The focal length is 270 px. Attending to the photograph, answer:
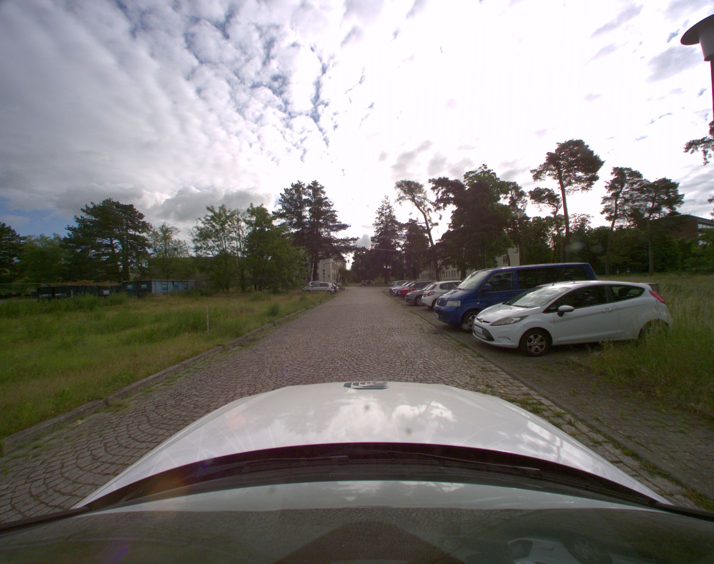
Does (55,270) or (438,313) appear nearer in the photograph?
(438,313)

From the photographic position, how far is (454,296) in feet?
27.0

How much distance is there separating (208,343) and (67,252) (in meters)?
74.2

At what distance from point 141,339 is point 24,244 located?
285ft

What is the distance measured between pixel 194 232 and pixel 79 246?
35719 millimetres

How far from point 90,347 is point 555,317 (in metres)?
10.2

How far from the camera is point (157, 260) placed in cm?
5167

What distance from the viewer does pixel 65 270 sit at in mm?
45832

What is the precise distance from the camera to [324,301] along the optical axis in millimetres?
22697

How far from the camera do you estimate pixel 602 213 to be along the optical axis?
175ft

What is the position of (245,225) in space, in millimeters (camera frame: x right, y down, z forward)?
(-12308, -5717, 28218)

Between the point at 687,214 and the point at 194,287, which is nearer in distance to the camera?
the point at 194,287

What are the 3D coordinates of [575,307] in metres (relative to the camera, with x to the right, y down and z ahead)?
(4.45, 0.55, 5.55)

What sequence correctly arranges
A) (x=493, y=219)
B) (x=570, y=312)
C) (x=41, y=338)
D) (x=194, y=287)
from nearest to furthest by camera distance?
(x=570, y=312), (x=41, y=338), (x=194, y=287), (x=493, y=219)

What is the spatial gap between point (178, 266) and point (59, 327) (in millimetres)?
58390

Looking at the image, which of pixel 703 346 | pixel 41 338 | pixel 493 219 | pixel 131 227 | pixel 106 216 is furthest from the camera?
pixel 131 227

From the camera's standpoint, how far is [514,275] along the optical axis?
8015 millimetres

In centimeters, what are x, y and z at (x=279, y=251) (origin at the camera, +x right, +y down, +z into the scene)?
(-860, -302, 2771)

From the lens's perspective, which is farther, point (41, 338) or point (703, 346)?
point (41, 338)

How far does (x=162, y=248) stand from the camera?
51.9 meters

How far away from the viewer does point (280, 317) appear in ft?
37.9

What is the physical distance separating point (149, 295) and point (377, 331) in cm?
2148

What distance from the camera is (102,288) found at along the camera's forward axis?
85.3ft
